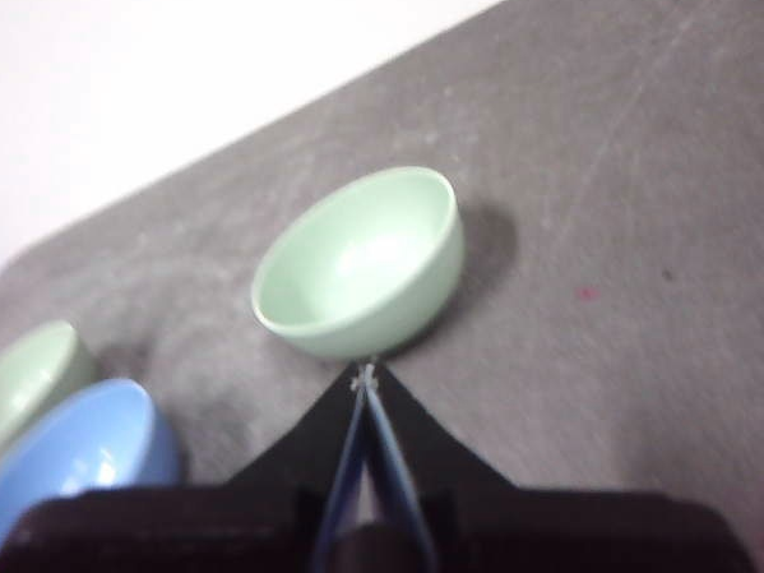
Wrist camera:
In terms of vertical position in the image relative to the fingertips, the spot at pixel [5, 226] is further up.
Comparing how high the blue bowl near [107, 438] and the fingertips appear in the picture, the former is lower.
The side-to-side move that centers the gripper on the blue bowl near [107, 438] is 17 cm to the left.
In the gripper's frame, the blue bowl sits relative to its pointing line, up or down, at 17 cm down.
